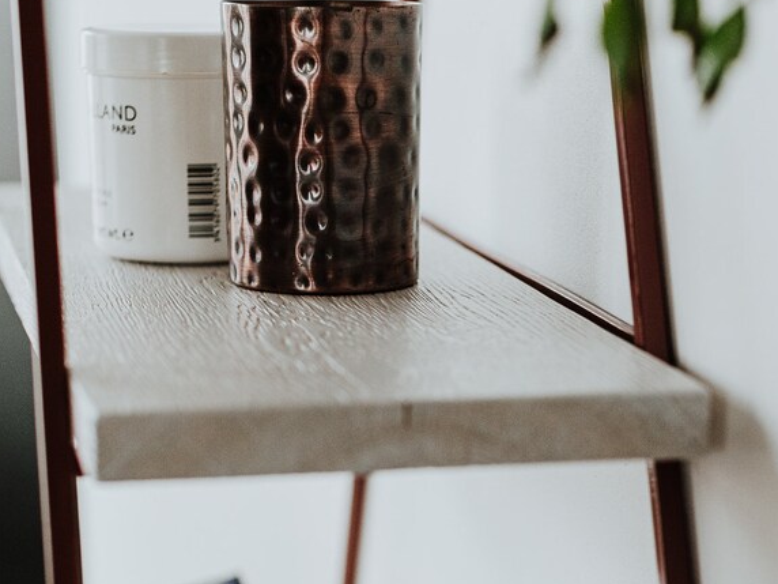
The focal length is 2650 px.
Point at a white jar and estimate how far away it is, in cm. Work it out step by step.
Pixel: (157, 144)
Edge pixels: (146, 30), (170, 263)
Apparent size = sqrt((170 - 146)^2 + (263 - 30)^2) = 234 px
Physical size ≈ 9.7 cm
Depth = focal length * physical size / apparent size = 2650 * 9.7 / 234 = 109.9 cm
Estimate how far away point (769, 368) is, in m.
0.921
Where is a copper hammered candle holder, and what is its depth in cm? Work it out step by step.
Pixel: (323, 143)
Edge pixels: (316, 0), (325, 289)
Apparent size = sqrt((325 - 316)^2 + (289 - 0)^2) = 289 px
Physical size ≈ 11.0 cm
Depth = focal length * physical size / apparent size = 2650 * 11.0 / 289 = 100.9 cm
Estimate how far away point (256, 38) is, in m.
1.001
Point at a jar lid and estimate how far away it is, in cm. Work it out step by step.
Pixel: (150, 52)
Edge pixels: (82, 51), (221, 55)
Apparent size = sqrt((221 - 82)^2 + (55 - 51)^2) = 139 px
Physical size ≈ 5.6 cm
Depth = focal length * physical size / apparent size = 2650 * 5.6 / 139 = 106.8 cm
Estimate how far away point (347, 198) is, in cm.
100.8
